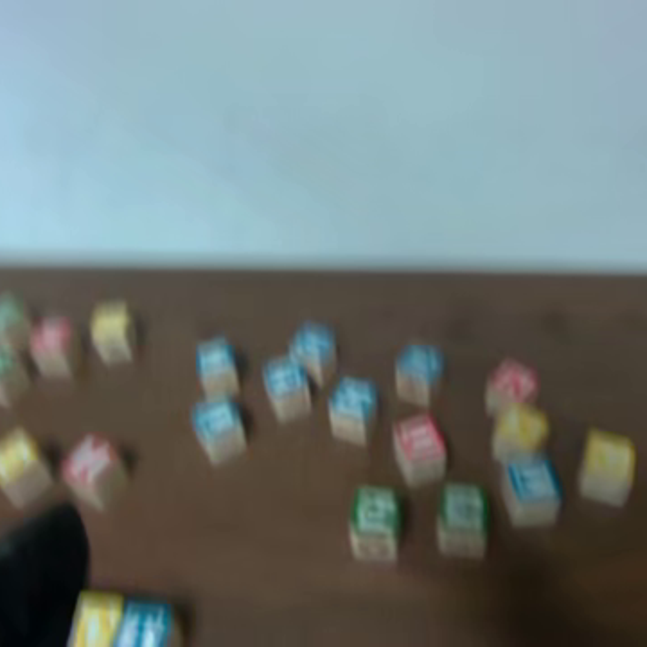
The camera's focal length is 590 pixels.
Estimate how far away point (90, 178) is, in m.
0.598
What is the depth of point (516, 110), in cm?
51.7
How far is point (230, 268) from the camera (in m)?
0.645
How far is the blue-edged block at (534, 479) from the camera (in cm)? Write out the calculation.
Real size ≈ 3.1 cm
Endpoints: (511, 481), (556, 478)
Size in the image = √((556 - 511)² + (481 - 478)²) = 45 px
Depth = focal length · real size / size in the image = 590 · 3.1 / 45 = 40.6 cm
